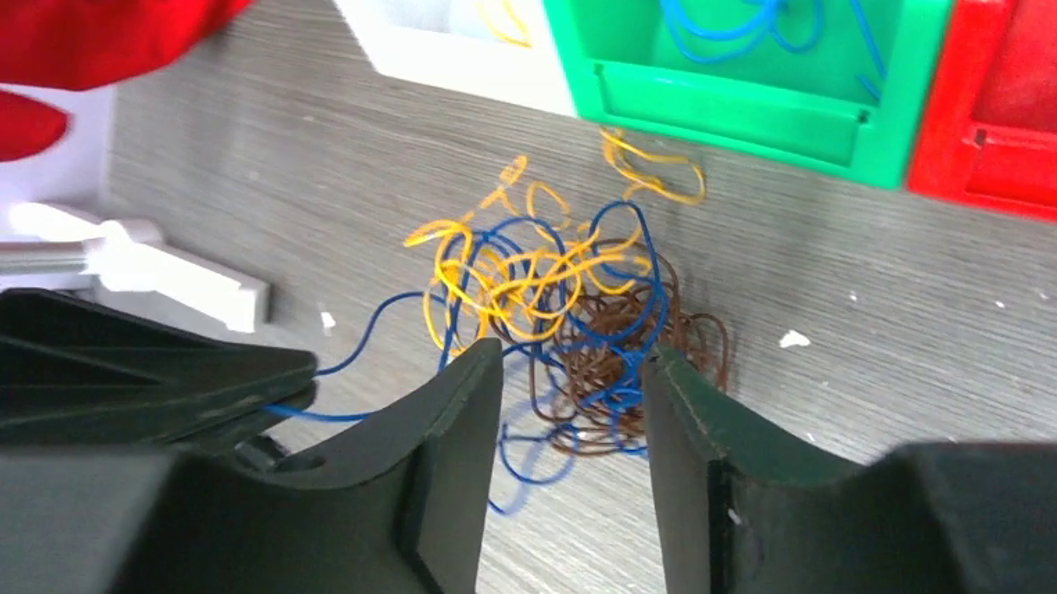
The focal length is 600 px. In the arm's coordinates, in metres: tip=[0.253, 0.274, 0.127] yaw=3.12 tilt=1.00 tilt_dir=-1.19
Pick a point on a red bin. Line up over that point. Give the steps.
Red bin: pixel (1047, 136)
Where the gripper would land: (717, 328)
Error right in the picture ≈ 0.104 m
Error up in the picture ≈ 0.055 m
Picture right, in the arm's axes = (cos(yaw), sin(yaw)) = (cos(3.12), sin(3.12)) = (-1.000, 0.022)
Picture up, in the arm's axes = (-sin(yaw), cos(yaw)) = (-0.022, -1.000)
Move = error right · picture right + error up · picture up = 0.104 · (-1.000, 0.022) + 0.055 · (-0.022, -1.000) = (-0.105, -0.053) m
Target = tip + move = (0.253, 0.274) + (-0.105, -0.053) = (0.148, 0.221) m
Length of the move = √((-0.105)² + (-0.053)²) = 0.118 m
Lined up before the move (within 0.02 m)? 0.118 ≥ 0.02, so no
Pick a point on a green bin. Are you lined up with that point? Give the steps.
Green bin: pixel (777, 104)
Where the gripper would land: (717, 328)
Error right in the picture ≈ 0.035 m
Error up in the picture ≈ 0.074 m
Picture right, in the arm's axes = (cos(yaw), sin(yaw)) = (cos(3.12), sin(3.12)) = (-1.000, 0.022)
Picture up, in the arm's axes = (-sin(yaw), cos(yaw)) = (-0.022, -1.000)
Move = error right · picture right + error up · picture up = 0.035 · (-1.000, 0.022) + 0.074 · (-0.022, -1.000) = (-0.037, -0.073) m
Target = tip + move = (0.253, 0.274) + (-0.037, -0.073) = (0.216, 0.201) m
Length of the move = √((-0.037)² + (-0.073)²) = 0.082 m
Lined up (within 0.02 m)? 0.082 ≥ 0.02, so no
